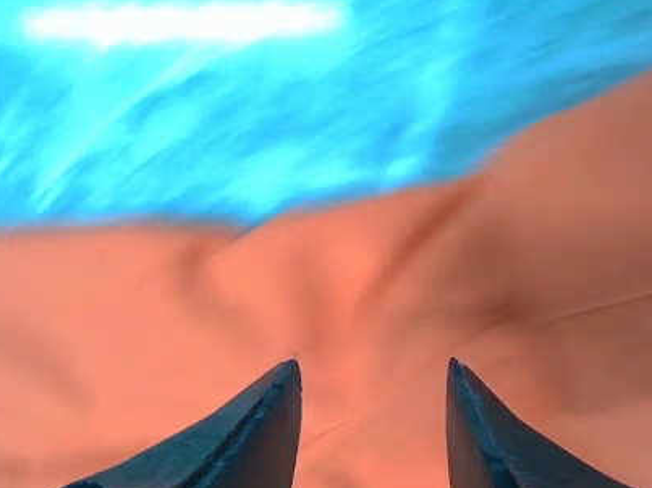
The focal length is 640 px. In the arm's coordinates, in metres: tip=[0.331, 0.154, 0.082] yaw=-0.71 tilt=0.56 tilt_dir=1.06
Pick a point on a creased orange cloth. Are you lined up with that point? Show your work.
Creased orange cloth: at (630, 272)
Spot straight below the gripper: (404, 288)
Error right in the picture ≈ 0.072 m
Error up in the picture ≈ 0.008 m
Picture right, in the arm's axes = (cos(yaw), sin(yaw)) = (cos(-0.71), sin(-0.71)) = (0.758, -0.652)
Picture up, in the arm's axes = (-sin(yaw), cos(yaw)) = (0.652, 0.758)
Move = error right * picture right + error up * picture up = 0.072 * (0.758, -0.652) + 0.008 * (0.652, 0.758) = (0.060, -0.041) m
Goal = tip + move = (0.331, 0.154) + (0.060, -0.041) = (0.391, 0.113) m
Distance to move = sqrt(0.060^2 + (-0.041)^2) = 0.073 m
Lined up (within 0.02 m)? 0.073 >= 0.02, so no
